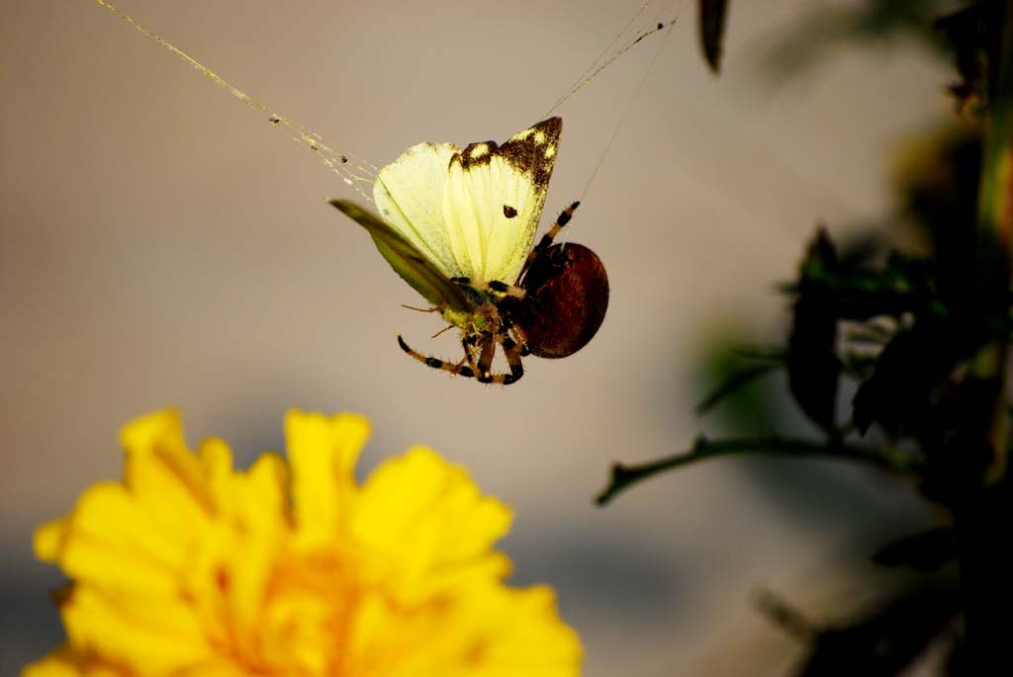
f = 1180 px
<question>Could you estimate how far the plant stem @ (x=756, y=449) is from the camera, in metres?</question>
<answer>about 0.186 m</answer>
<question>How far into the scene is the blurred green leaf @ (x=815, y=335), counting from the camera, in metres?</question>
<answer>about 0.187 m</answer>
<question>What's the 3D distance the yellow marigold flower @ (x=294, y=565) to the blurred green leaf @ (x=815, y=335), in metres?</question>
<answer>about 0.098 m</answer>
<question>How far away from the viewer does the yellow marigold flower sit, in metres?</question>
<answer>about 0.124 m</answer>
